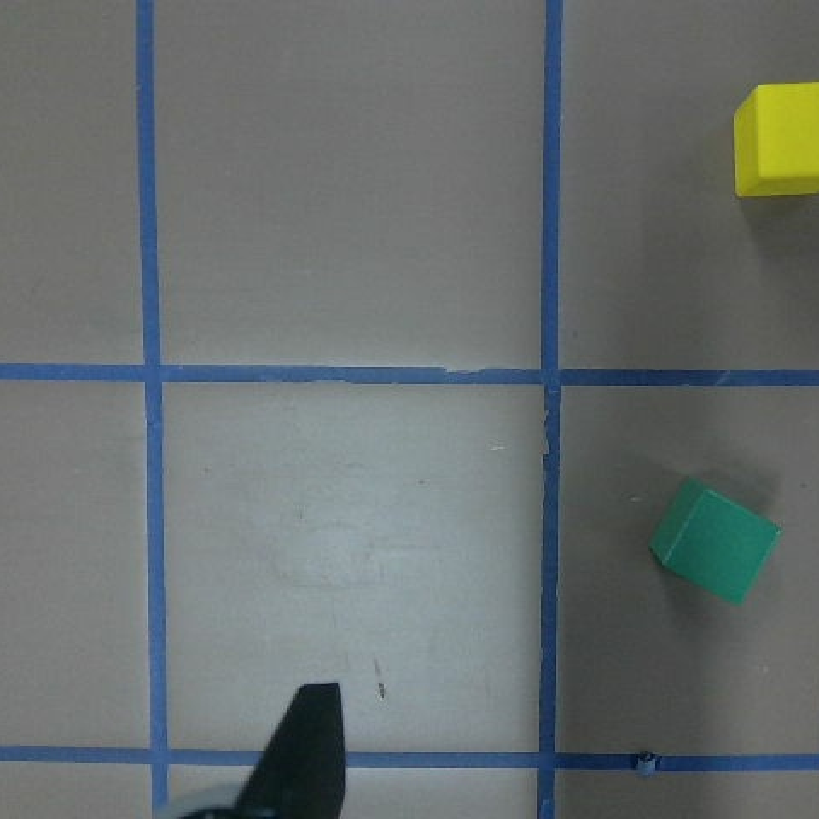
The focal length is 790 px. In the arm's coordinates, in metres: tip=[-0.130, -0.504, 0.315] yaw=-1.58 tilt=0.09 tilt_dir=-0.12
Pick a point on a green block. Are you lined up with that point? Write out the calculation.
Green block: at (710, 541)
Going straight down, the gripper lands at: (536, 497)
Error right in the image ≈ 0.093 m
Error up in the image ≈ -0.020 m
Image right, in the arm's axes = (cos(yaw), sin(yaw)) = (cos(-1.58), sin(-1.58)) = (-0.009, -1.000)
Image up, in the arm's axes = (-sin(yaw), cos(yaw)) = (1.000, -0.009)
Move = error right × image right + error up × image up = 0.093 × (-0.009, -1.000) + (-0.020) × (1.000, -0.009) = (-0.021, -0.093) m
New position = tip + move = (-0.130, -0.504) + (-0.021, -0.093) = (-0.151, -0.597) m
Distance to move = √((-0.021)² + (-0.093)²) = 0.095 m
Lined up (within 0.02 m)? 0.095 ≥ 0.02, so no
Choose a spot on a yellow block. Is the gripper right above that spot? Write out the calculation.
Yellow block: at (790, 127)
Going straight down, the gripper lands at: (536, 497)
Error right in the image ≈ 0.137 m
Error up in the image ≈ 0.199 m
Image right, in the arm's axes = (cos(yaw), sin(yaw)) = (cos(-1.58), sin(-1.58)) = (-0.009, -1.000)
Image up, in the arm's axes = (-sin(yaw), cos(yaw)) = (1.000, -0.009)
Move = error right × image right + error up × image up = 0.137 × (-0.009, -1.000) + 0.199 × (1.000, -0.009) = (0.198, -0.139) m
New position = tip + move = (-0.130, -0.504) + (0.198, -0.139) = (0.068, -0.643) m
Distance to move = √(0.198² + (-0.139)²) = 0.242 m
Lined up (within 0.02 m)? 0.242 ≥ 0.02, so no
